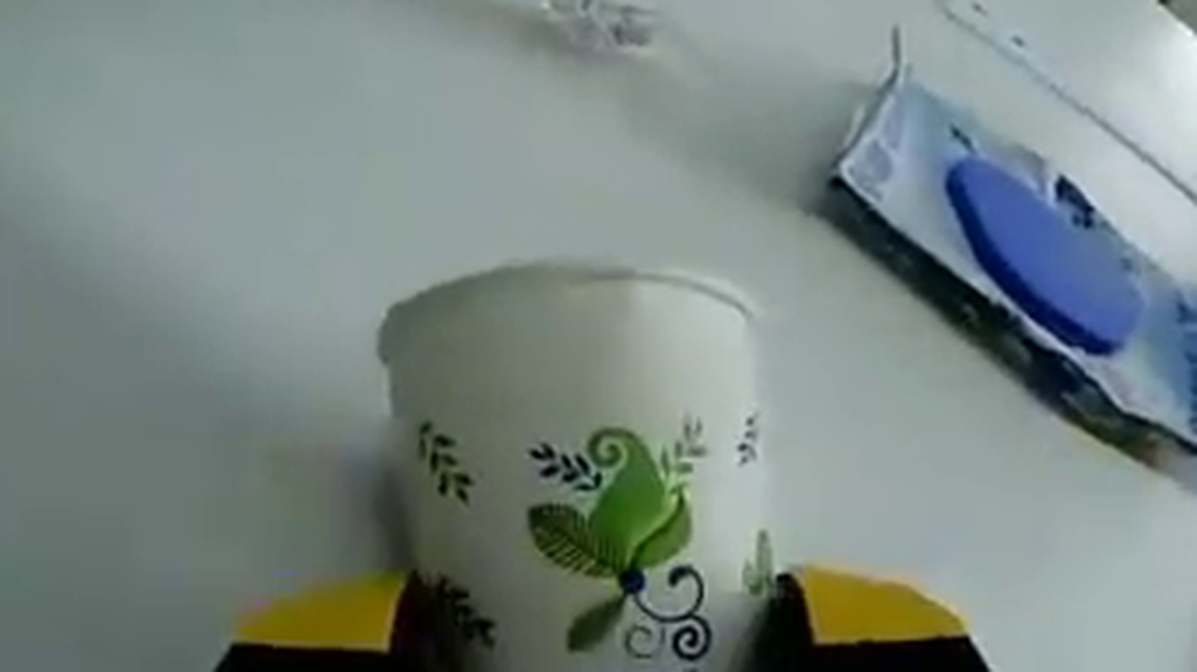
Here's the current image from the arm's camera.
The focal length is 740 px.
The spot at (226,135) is 0.0 cm above the table.
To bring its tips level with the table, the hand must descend 3.0 cm.
